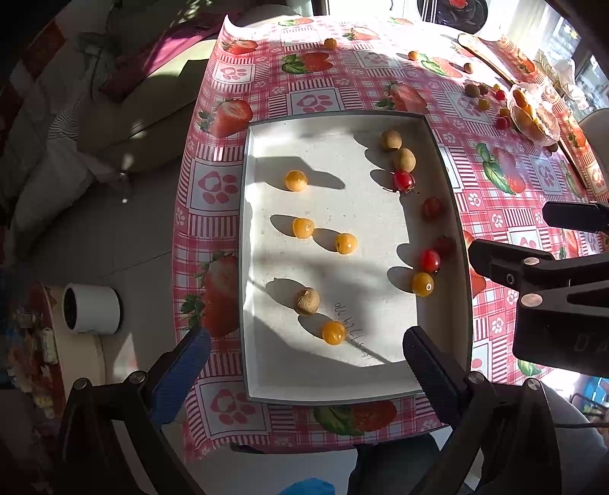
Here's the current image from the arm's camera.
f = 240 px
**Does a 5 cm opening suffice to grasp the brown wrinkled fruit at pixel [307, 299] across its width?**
Yes

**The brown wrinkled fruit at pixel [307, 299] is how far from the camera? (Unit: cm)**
20.3

